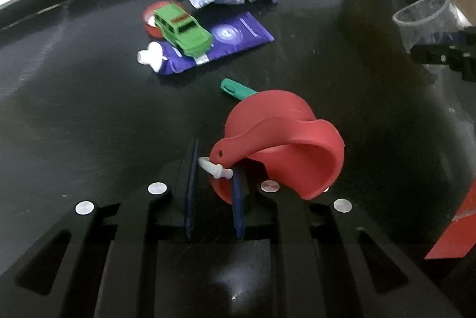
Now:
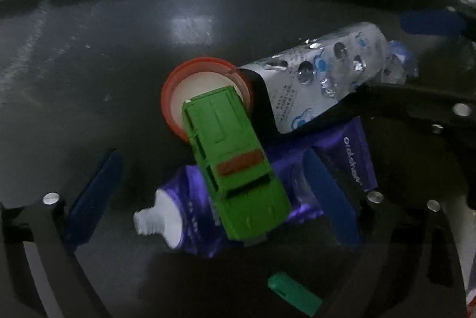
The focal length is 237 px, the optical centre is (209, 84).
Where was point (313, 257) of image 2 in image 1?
[249, 79]
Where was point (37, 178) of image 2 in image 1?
[76, 82]
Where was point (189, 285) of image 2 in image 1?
[176, 106]
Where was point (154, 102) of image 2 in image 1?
[141, 30]
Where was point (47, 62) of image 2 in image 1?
[75, 33]
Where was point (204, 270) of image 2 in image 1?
[183, 94]
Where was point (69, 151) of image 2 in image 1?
[97, 62]
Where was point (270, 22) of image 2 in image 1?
out of view
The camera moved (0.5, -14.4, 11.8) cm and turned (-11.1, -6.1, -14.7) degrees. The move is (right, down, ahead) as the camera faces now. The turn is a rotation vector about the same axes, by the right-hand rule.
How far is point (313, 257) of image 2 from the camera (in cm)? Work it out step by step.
Same point in image 1: (249, 79)
Lens distortion: too large to triangulate
Estimated depth: about 10.8 cm
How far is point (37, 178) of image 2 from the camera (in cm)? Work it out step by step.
Same point in image 1: (76, 82)
Lens distortion: too large to triangulate
Estimated depth: about 11.9 cm
